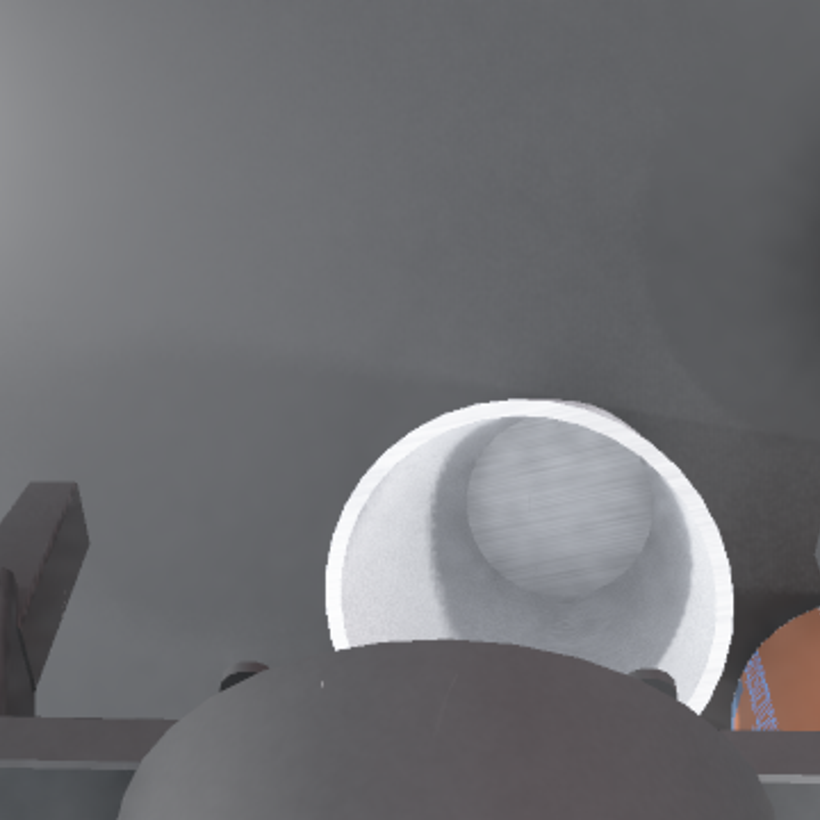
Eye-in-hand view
**Can you see if the cup is left of the fingertips?
1. Yes 2. No**
2

**Let me know the depth of the cup.
1. 3.1 inches 2. 26.7 inches 3. 6.4 inches 4. 13.0 inches**
4

